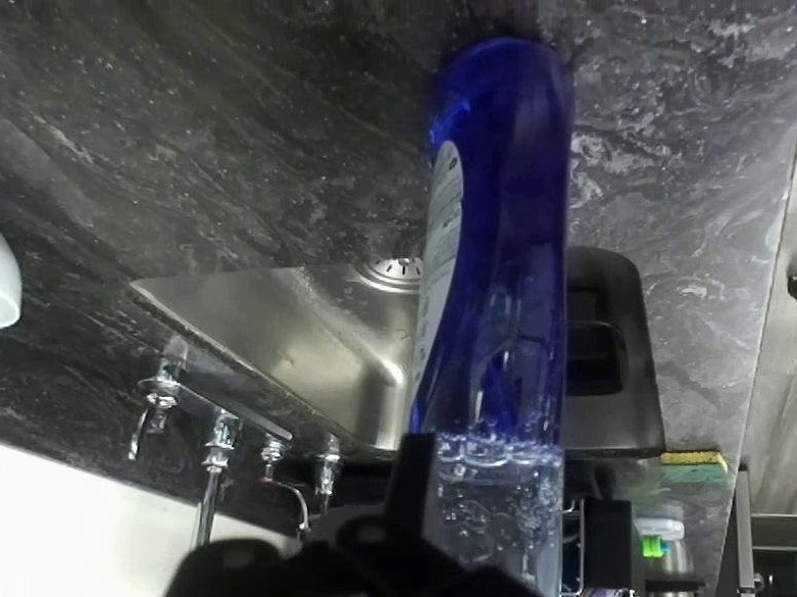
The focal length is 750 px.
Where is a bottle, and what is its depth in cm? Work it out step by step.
Location: (492, 299)
Endpoints: (419, 317), (565, 321)
Span in the image = √((565 - 419)² + (321 - 317)²) = 146 px
Real span ≈ 5.5 cm
Distance = focal length · real span / span in the image = 750 · 5.5 / 146 = 28.3 cm
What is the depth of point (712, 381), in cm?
67.2
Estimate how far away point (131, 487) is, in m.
0.756
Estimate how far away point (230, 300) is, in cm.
70.9
